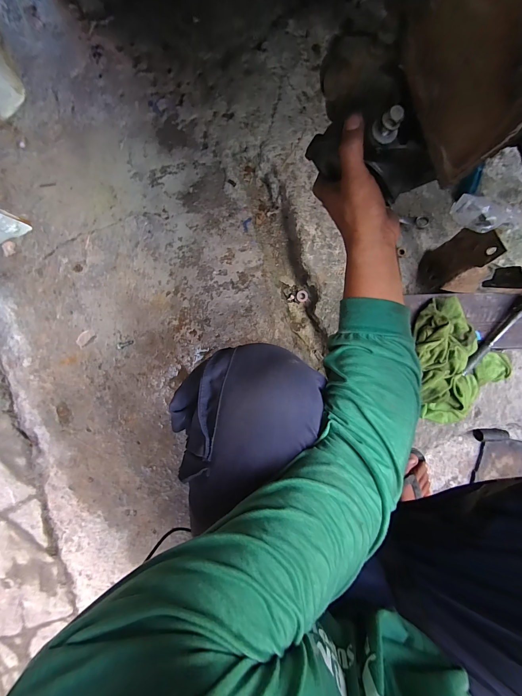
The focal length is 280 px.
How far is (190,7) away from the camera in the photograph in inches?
24.88

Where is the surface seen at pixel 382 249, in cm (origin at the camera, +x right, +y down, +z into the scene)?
(12.9, -10.4, 29.5)

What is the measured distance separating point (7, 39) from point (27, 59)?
69 millimetres

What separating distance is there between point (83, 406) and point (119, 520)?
25.8 cm

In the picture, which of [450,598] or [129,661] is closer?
[129,661]

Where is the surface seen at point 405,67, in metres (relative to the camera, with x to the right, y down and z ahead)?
(0.135, -0.263, 0.261)

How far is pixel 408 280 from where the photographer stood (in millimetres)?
588

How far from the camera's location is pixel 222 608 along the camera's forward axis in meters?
0.158

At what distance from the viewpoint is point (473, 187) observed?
57.5 centimetres

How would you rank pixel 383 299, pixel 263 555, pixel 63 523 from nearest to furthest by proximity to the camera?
pixel 263 555 < pixel 383 299 < pixel 63 523

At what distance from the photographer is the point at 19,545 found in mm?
599

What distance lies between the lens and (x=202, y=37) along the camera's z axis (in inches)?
24.94

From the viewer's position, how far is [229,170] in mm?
618

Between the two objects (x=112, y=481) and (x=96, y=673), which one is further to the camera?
(x=112, y=481)

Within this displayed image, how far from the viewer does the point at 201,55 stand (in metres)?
0.632

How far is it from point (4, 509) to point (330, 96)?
0.937 metres

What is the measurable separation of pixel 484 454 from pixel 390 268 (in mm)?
582

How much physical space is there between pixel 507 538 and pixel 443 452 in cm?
35.9

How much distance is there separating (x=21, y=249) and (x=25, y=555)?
663mm

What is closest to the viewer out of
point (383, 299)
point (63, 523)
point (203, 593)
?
point (203, 593)

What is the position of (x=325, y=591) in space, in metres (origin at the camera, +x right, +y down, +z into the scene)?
(0.045, 0.173, 0.198)

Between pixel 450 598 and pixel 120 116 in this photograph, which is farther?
pixel 120 116

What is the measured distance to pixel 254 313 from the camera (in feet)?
1.997
